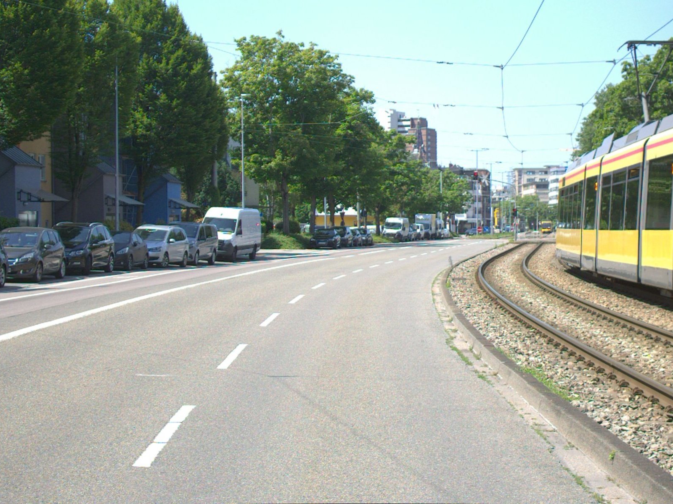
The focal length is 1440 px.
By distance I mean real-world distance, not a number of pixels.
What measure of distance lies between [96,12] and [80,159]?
6.64 m

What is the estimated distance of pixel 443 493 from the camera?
8.40m

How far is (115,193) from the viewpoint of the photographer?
6895 cm

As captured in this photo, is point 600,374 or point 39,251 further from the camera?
point 39,251

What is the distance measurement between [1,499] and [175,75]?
65.9 meters

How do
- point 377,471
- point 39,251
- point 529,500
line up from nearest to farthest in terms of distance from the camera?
1. point 529,500
2. point 377,471
3. point 39,251

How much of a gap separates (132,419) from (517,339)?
8.14 metres

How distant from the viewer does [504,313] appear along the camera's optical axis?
24.5 metres

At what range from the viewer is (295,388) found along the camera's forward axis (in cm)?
1338

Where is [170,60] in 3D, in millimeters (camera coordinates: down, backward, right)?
(-9655, -73165, -8441)

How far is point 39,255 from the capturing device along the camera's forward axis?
42235 millimetres

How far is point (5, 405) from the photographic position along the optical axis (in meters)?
11.8

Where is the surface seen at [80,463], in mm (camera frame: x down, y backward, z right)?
(1320, -9080, -1609)

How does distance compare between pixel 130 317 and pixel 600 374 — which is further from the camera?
pixel 130 317

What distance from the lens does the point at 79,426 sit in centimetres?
1081

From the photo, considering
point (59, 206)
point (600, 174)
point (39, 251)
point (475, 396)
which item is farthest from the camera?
point (59, 206)

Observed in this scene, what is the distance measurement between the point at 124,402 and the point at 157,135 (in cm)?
6145

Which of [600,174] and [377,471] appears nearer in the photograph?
[377,471]

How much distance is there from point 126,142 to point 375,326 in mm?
46240

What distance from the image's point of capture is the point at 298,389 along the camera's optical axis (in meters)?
13.2

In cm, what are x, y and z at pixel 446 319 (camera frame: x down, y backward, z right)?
(107, -2279, 173)

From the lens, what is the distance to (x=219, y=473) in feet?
29.1

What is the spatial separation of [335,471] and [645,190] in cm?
2015
